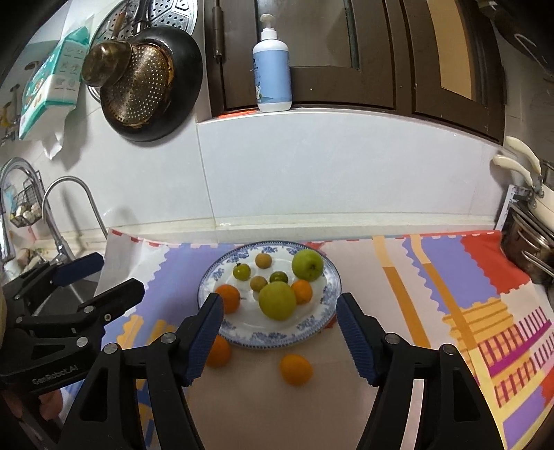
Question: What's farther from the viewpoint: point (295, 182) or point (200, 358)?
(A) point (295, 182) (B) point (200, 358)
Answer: A

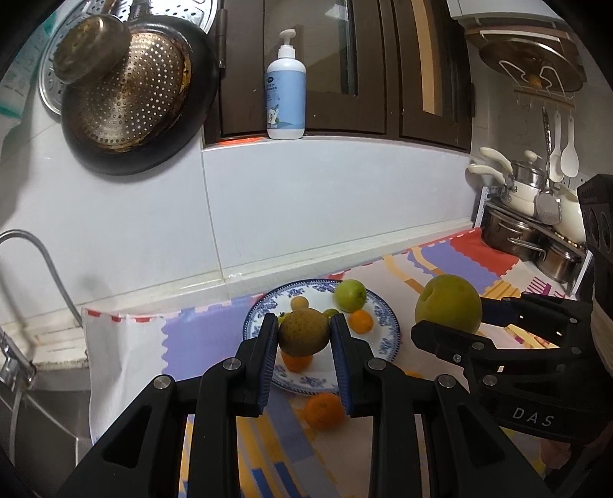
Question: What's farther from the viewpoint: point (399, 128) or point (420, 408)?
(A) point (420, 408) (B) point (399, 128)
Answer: B

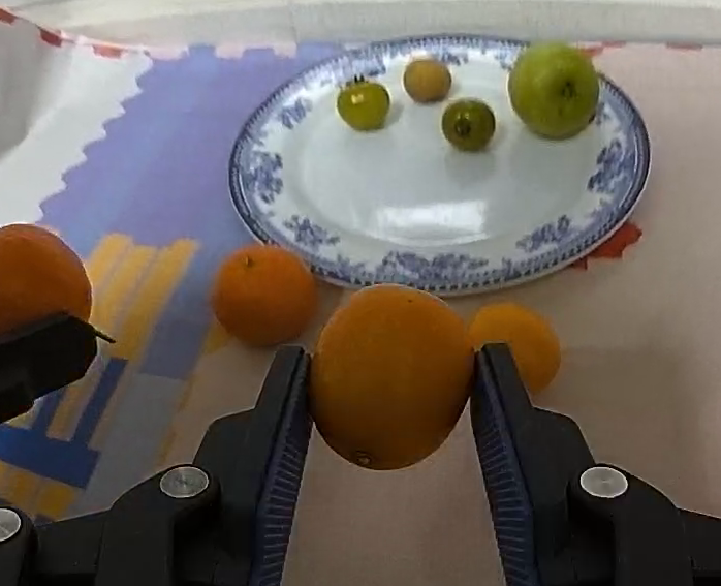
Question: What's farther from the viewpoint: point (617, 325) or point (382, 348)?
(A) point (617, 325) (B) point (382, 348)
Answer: A

